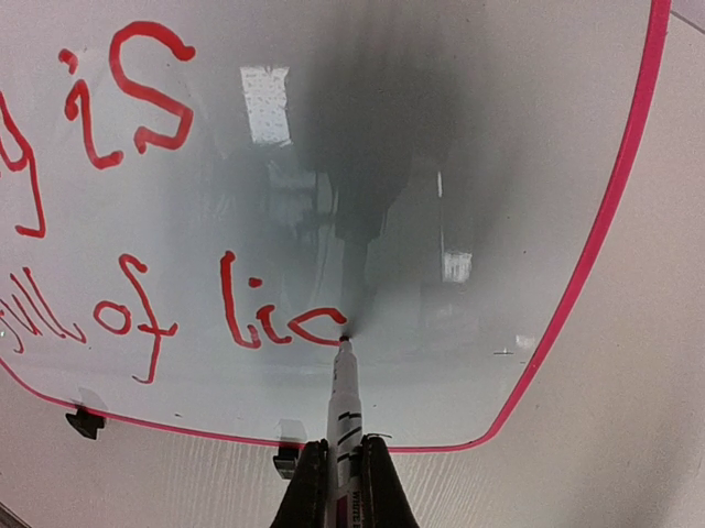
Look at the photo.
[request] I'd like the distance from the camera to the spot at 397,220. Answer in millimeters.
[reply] 108
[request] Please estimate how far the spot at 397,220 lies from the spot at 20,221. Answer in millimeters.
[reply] 148
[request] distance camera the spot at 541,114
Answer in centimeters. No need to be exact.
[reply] 8
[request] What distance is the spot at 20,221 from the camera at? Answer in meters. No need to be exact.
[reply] 0.11
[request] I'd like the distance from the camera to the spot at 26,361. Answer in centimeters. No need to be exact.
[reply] 19
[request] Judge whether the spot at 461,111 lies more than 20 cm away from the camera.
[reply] nope
